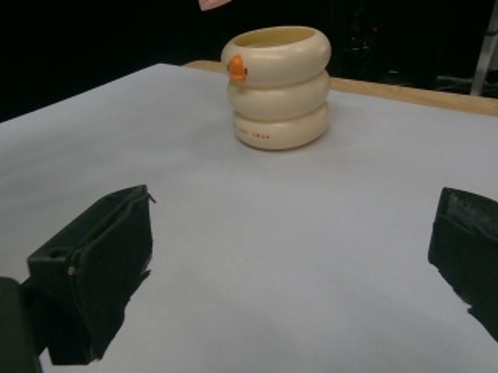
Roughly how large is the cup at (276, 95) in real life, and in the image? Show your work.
True size ~ 12.4 cm
Endpoints: (276, 27), (276, 148)
Apparent size = 148 - 27 = 121 px
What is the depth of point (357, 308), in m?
0.189
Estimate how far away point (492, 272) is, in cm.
7.0
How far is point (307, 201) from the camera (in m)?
0.270
